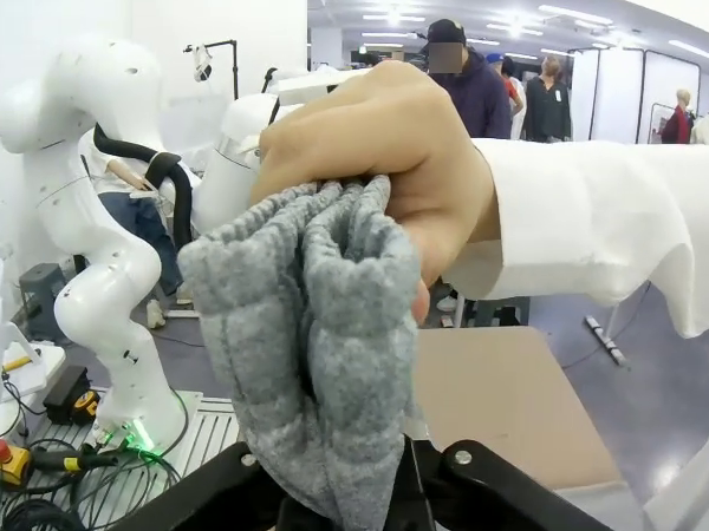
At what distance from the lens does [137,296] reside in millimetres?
689

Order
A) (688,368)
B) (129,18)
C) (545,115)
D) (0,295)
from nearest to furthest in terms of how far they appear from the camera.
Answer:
(0,295) < (688,368) < (129,18) < (545,115)

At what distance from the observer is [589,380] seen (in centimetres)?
192.4

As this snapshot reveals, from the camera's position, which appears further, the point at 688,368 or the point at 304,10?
the point at 304,10

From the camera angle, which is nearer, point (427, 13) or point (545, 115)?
point (545, 115)

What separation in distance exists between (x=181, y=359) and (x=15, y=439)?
5.241 ft

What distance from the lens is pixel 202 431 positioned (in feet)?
2.63

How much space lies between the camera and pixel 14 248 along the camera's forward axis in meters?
2.32

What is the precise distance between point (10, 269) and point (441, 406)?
9.765ft

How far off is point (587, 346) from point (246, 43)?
363.1 centimetres

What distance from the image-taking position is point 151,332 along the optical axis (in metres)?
2.50

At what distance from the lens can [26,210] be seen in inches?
96.84

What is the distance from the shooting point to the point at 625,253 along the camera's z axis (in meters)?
0.21

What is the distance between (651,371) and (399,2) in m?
5.19

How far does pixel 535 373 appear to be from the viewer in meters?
0.75

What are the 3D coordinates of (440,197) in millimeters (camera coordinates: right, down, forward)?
(36, -29, 177)

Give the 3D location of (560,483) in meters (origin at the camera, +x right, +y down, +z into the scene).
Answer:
(0.299, 0.317, 0.517)
